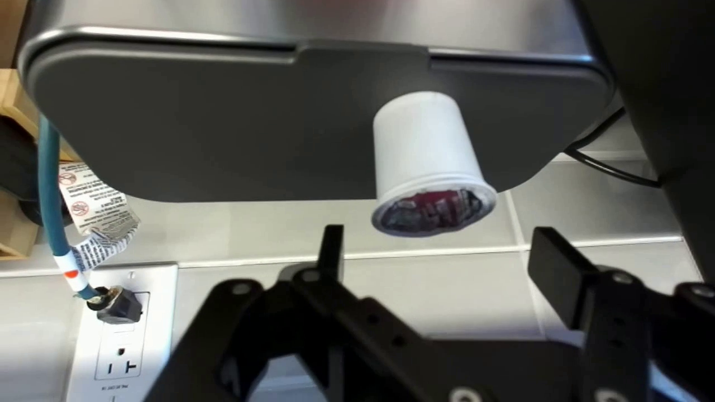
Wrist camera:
Prompt: Would the coffee pod be narrow enough for fingers opened to 2 inches?
Response: yes

Prompt: Tell me whether the steel bin at <223, 128> is left or right of the coffee pod in the image.
Response: left

